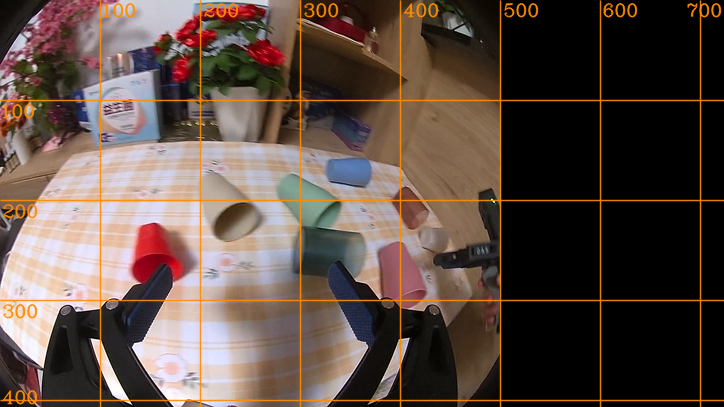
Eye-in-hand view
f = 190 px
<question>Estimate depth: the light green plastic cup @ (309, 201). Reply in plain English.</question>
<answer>The photo places the light green plastic cup @ (309, 201) at a depth of 288 mm.</answer>
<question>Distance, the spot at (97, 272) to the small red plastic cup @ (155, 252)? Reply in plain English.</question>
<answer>A straight line from the spot at (97, 272) to the small red plastic cup @ (155, 252) would be 136 mm long.</answer>
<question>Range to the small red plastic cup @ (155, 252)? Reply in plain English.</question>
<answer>The photo places the small red plastic cup @ (155, 252) at a depth of 194 mm.</answer>
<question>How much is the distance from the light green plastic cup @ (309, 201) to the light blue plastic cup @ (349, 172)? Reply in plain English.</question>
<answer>The light green plastic cup @ (309, 201) and the light blue plastic cup @ (349, 172) sit about 193 mm from each other.</answer>
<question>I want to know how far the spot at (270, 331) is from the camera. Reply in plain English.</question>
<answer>Along the camera's viewing axis, the spot at (270, 331) is 198 mm out.</answer>
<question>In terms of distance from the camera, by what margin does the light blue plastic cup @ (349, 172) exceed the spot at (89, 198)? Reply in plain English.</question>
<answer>The light blue plastic cup @ (349, 172) is farther from the camera than the spot at (89, 198) by 87 mm.</answer>
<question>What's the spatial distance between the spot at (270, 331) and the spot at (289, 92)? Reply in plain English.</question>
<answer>The Euclidean distance from the spot at (270, 331) to the spot at (289, 92) measures 702 mm.</answer>
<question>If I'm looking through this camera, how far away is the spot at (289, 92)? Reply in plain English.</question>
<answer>Looking through the camera, the spot at (289, 92) is about 597 mm away.</answer>
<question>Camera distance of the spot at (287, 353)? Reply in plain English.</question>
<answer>The spot at (287, 353) sits 179 mm from the camera.</answer>
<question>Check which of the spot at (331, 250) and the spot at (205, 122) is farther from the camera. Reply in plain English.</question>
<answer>Seen from the camera, of the spot at (331, 250) and the spot at (205, 122) the further one is the spot at (205, 122).</answer>
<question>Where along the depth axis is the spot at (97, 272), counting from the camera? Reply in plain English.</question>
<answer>Relative to the camera, the spot at (97, 272) sits at a depth of 212 mm.</answer>
